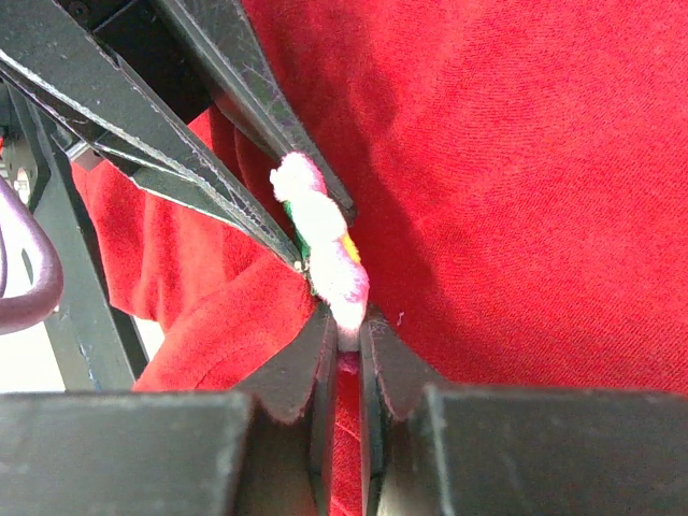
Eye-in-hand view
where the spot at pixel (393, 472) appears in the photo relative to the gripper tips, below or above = Below
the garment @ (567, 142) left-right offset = Right 56 mm
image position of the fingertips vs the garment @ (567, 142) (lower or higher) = Lower
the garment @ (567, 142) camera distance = 118 mm
